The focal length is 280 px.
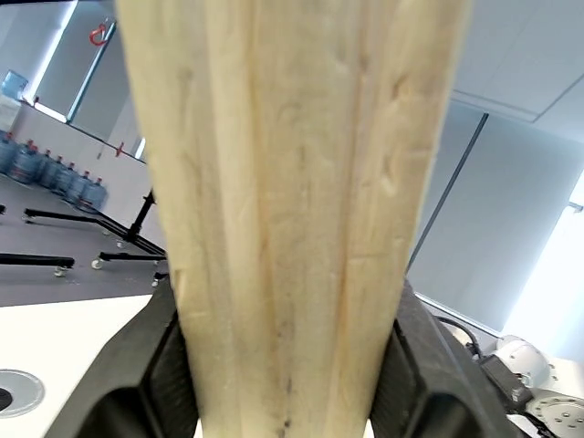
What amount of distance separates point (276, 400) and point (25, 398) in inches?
12.26

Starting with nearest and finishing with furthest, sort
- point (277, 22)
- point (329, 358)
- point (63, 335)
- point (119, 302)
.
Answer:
1. point (277, 22)
2. point (329, 358)
3. point (63, 335)
4. point (119, 302)

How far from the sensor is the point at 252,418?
0.228 feet

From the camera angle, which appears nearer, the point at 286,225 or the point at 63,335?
the point at 286,225

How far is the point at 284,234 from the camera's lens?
0.051 m

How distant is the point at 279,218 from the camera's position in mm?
50

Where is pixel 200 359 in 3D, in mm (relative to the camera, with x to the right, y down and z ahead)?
(-21, 27, 63)

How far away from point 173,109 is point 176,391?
5.6 cm

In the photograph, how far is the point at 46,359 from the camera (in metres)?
0.295

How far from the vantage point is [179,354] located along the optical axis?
0.061 m

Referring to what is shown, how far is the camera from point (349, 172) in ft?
0.153

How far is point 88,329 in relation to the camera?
37.1 cm

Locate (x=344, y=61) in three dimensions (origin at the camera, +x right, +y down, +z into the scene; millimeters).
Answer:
(8, -26, 41)

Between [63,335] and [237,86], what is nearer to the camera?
[237,86]

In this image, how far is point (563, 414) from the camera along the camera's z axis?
0.240m

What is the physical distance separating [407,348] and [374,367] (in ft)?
0.035

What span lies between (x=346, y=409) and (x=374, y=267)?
3.9 centimetres

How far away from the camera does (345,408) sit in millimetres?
68

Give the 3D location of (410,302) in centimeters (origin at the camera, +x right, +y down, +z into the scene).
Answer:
(2.9, 1.5, 6.7)

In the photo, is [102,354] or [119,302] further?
[119,302]

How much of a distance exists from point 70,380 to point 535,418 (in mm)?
447

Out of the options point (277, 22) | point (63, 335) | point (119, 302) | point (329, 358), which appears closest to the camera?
point (277, 22)

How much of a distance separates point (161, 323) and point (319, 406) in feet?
0.138
